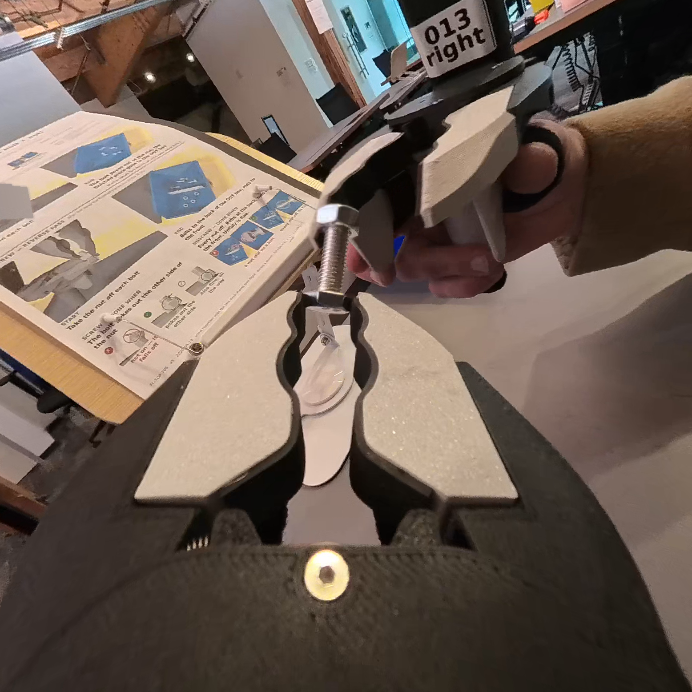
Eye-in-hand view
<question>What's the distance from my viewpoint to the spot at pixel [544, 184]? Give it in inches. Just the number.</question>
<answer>7.2</answer>
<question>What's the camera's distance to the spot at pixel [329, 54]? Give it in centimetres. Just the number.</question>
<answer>382.1</answer>
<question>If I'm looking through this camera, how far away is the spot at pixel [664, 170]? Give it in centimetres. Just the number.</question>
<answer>22.9</answer>
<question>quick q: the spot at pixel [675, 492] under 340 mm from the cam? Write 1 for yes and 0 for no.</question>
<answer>1</answer>
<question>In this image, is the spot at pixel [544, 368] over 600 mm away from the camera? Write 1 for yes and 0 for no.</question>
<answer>0</answer>
